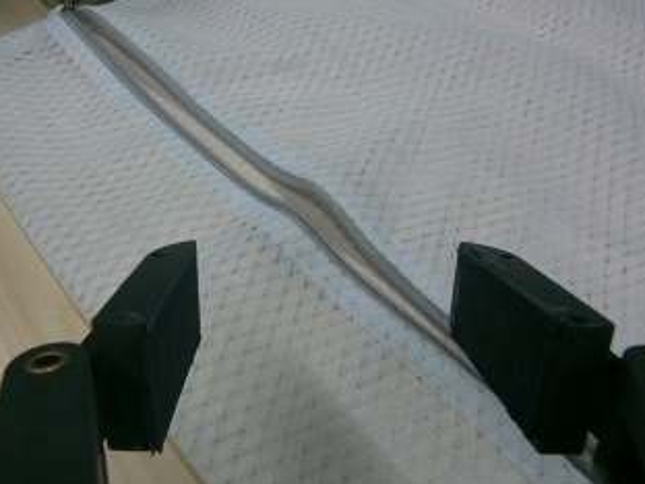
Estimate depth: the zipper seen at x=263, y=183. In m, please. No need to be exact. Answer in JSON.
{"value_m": 0.19}
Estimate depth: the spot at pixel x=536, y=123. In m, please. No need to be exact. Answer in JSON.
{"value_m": 0.22}
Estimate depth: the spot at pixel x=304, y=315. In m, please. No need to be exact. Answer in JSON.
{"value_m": 0.16}
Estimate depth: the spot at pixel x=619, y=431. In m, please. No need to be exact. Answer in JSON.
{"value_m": 0.07}
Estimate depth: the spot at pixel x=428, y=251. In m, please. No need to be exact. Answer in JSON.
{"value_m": 0.17}
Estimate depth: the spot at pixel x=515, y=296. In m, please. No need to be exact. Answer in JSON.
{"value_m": 0.08}
